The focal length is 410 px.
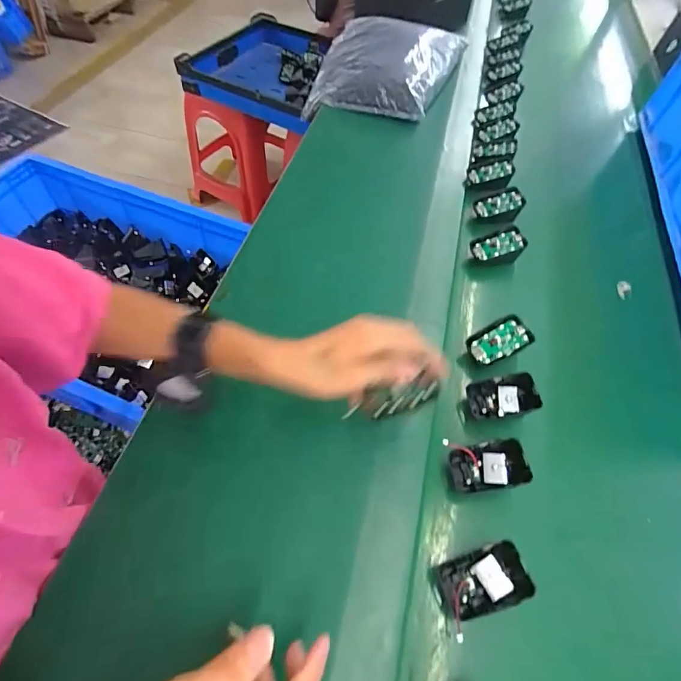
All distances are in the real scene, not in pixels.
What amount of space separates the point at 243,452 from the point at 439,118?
686 mm

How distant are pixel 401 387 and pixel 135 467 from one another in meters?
0.272

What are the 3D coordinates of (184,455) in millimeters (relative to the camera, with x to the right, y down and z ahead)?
(-158, 116, 413)

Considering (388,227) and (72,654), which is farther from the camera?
(388,227)

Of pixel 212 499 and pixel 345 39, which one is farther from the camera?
pixel 345 39

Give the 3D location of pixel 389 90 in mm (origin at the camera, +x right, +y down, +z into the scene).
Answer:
(92, -475, 749)

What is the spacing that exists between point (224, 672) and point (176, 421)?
22.6 centimetres

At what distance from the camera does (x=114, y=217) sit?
83.0 cm

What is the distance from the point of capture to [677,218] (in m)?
0.603

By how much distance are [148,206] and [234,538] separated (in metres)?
0.653

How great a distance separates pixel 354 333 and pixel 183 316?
159mm

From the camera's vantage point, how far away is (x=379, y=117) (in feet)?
2.533

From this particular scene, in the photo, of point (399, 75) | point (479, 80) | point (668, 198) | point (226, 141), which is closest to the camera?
point (668, 198)

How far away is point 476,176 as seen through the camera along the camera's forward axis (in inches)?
25.79

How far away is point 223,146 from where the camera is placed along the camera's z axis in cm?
172.1

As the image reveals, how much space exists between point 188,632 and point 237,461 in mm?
143

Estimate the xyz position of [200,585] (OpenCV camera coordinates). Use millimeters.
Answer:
(-127, 220, 373)

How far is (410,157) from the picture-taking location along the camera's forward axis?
76.9 cm

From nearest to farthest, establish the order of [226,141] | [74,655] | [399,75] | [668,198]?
[74,655] → [668,198] → [399,75] → [226,141]

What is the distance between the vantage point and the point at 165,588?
36.8 cm

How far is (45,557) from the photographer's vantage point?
34.2 centimetres

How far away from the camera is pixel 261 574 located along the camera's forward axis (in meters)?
0.384

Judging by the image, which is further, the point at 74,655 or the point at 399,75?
the point at 399,75
